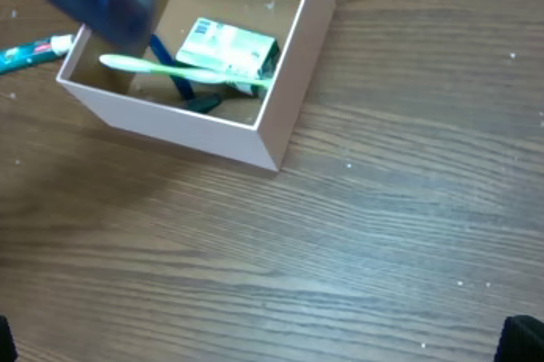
Operator: what depth is the toothbrush at (196, 72) at
a: 30.8 centimeters
b: 47.4 centimeters
Robot: b
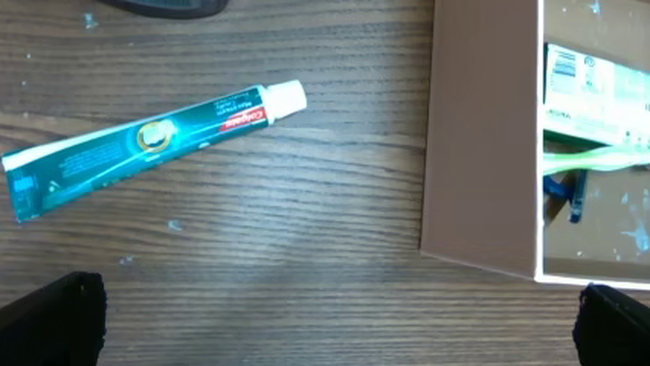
Operator: what depth is the teal toothpaste tube at (63, 170) at
a: 47.6 centimeters
b: 23.1 centimeters
Robot: b
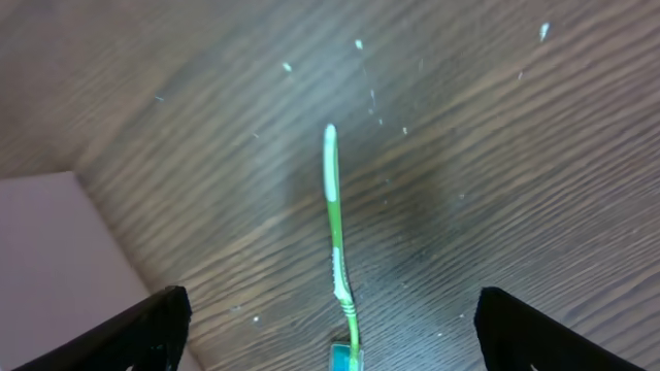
Operator: what depth is the toothbrush at (331, 158) at
a: 22.4 centimeters
b: 39.9 centimeters
Robot: a
